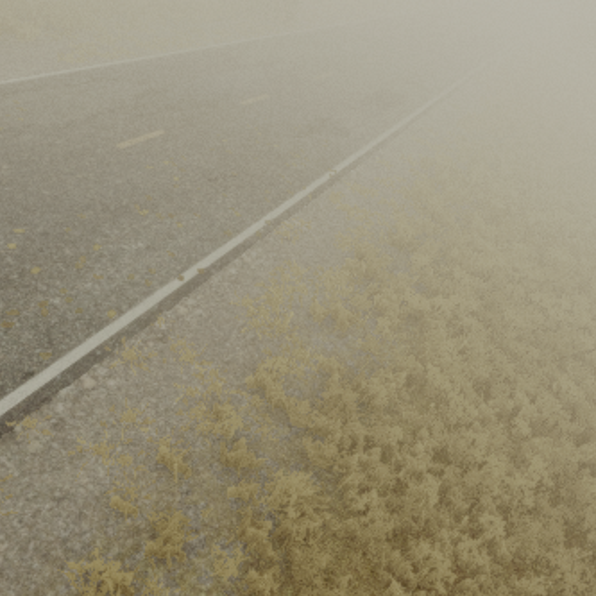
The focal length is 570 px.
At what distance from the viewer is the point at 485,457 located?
8.74 metres

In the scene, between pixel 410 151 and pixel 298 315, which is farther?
pixel 410 151

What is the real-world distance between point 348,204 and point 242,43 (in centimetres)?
1100

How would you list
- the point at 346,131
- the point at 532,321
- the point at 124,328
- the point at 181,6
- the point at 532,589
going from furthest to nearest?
the point at 181,6
the point at 346,131
the point at 532,321
the point at 124,328
the point at 532,589

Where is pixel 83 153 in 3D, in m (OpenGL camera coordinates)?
(-4.46, 3.09, -12.10)

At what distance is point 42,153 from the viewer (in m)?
11.7

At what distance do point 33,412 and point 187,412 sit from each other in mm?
1895

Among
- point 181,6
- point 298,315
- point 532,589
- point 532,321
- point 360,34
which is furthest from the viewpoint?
point 360,34

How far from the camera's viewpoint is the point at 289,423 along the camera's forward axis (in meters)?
8.77

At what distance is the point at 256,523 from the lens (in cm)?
737

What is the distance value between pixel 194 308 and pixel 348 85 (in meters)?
14.3

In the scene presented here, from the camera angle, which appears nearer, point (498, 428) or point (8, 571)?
point (8, 571)

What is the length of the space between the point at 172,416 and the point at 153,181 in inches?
224

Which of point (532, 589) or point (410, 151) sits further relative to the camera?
point (410, 151)

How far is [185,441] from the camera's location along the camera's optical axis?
318 inches

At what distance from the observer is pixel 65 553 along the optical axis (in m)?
6.70

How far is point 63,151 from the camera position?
12.0m

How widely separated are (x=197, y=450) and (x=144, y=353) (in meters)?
1.80

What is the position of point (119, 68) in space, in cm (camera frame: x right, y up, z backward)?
(-508, 659, -1614)

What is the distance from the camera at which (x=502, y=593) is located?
776cm

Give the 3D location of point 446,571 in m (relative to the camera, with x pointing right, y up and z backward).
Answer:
(1.84, -3.29, -7.33)

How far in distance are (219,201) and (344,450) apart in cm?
611

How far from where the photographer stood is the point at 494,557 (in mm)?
8269
